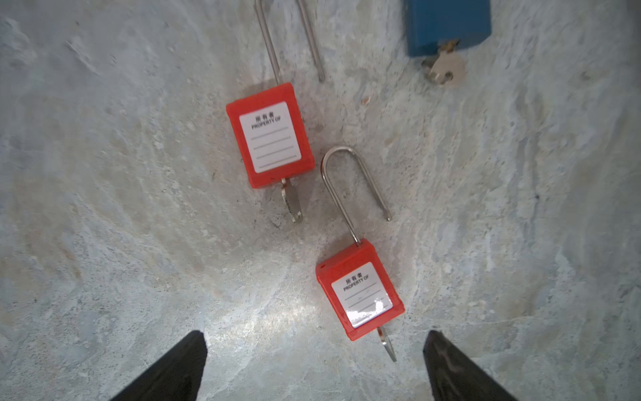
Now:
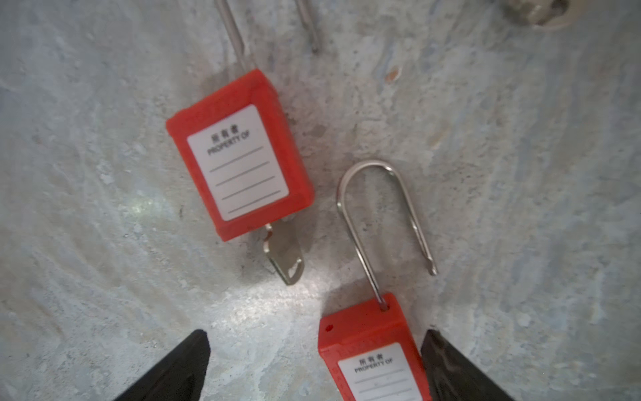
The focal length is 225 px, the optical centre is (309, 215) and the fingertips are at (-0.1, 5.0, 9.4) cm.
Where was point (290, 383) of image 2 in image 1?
[281, 325]
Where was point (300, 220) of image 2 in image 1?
[301, 187]
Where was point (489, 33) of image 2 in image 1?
[417, 85]
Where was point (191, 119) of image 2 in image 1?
[244, 105]
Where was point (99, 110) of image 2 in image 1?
[166, 96]
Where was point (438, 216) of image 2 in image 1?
[391, 191]
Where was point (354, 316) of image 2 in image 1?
[339, 255]
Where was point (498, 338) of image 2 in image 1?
[432, 282]
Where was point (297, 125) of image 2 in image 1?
[305, 123]
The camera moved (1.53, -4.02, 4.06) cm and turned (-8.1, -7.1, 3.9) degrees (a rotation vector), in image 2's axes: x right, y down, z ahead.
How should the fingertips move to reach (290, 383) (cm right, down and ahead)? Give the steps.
In image 1: (281, 325)
Lens distortion: small
With the camera's turn undone = (281, 325) rotated by (8.1, 7.1, -3.9) degrees = (316, 288)
Shift in y = 288 - 383 = -95 px
Pixels from centre = 288 - 215 = 73 px
Depth = (focal length · move down - pixels from centre · move ahead) / shift = (225 · (-4.02) - 73 · 4.06) / (-95) = (-904.5 - 296.38) / (-95) = -1200.88 / (-95) = 12.6 cm
Right of the camera ≈ -1.0 cm
Down from the camera ≈ 8.8 cm
Offset = (right, down, depth) - fingertips = (-1.0, 8.8, 12.6) - (-0.1, 5.0, 9.4) = (-0.9, 3.8, 3.2) cm
If I closed now, would that point be between the fingertips? no
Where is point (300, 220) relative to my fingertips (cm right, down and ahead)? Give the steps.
In image 1: (301, 187)
Lens distortion: small
With the camera's turn undone = (301, 187) rotated by (8.1, 7.1, -3.9) degrees = (326, 153)
Shift in y = 153 - 220 = -67 px
Pixels from centre = 153 - 215 = -62 px
Depth = (focal length · move down - pixels from centre · move ahead) / shift = (225 · (-4.02) - (-62) · 4.06) / (-67) = (-904.5 - (-251.72)) / (-67) = -652.78 / (-67) = 9.7 cm
Right of the camera = (x - centre x) · depth / focal length = (300 - 309) · 9.7 / 225 = -0.4 cm
Down from the camera = (y - centre y) · depth / focal length = (220 - 215) · 9.7 / 225 = 0.2 cm
Offset = (right, down, depth) - fingertips = (-0.4, 0.2, 9.7) - (-0.1, 5.0, 9.4) = (-0.3, -4.8, 0.3) cm
If I closed now, would that point be between the fingertips? no
